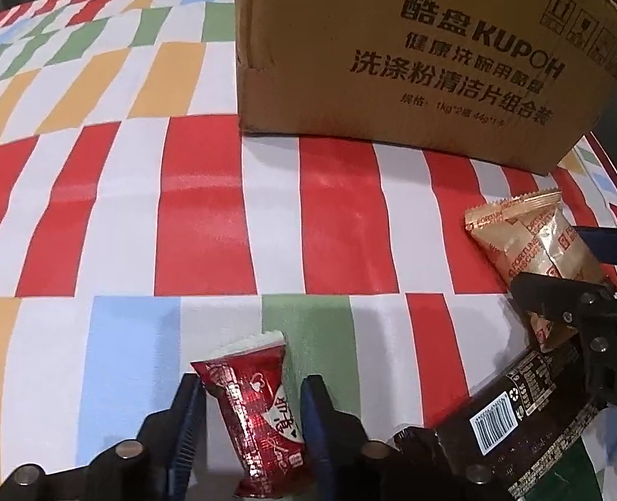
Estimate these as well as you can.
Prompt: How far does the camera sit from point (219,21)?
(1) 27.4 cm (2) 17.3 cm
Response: 1

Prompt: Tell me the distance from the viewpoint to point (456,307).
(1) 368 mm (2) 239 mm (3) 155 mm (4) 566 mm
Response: 3

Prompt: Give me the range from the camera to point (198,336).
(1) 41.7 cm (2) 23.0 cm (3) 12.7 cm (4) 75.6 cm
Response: 3

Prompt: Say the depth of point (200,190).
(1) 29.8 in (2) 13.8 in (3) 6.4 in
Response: 3

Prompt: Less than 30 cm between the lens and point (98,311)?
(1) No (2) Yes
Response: 2

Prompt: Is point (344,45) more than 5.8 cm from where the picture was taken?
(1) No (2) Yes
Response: 2

